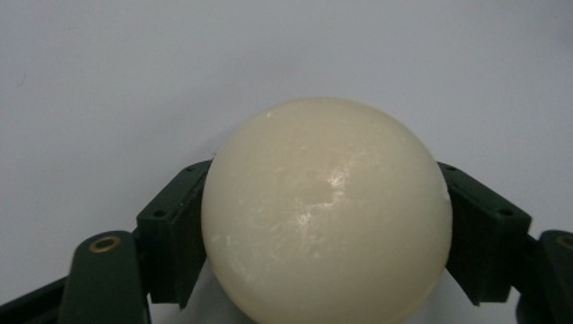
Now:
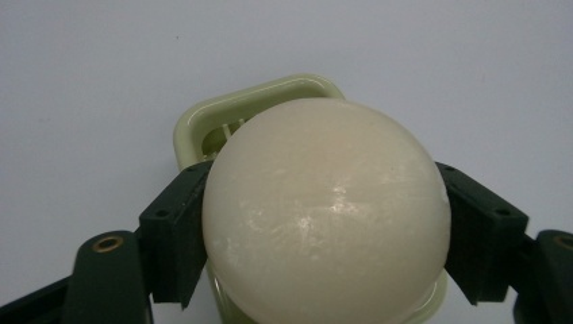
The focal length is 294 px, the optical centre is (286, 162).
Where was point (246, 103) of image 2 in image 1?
out of view
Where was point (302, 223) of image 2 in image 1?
moved
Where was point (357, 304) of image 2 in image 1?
moved
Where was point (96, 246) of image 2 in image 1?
on the gripper
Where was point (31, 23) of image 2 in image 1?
out of view
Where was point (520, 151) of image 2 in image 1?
[31, 192]
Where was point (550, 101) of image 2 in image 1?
[115, 94]
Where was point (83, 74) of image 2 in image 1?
out of view
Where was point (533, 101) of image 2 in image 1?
[88, 101]
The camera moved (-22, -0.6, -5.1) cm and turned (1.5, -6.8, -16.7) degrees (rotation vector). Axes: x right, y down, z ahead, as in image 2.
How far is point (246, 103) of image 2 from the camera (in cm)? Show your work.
Match in image 1: out of view, so can't triangulate
Depth by eye ≈ 14.7 cm
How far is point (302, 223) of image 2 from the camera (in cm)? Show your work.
Match in image 1: it moved, so can't triangulate
Depth by eye ≈ 6.4 cm
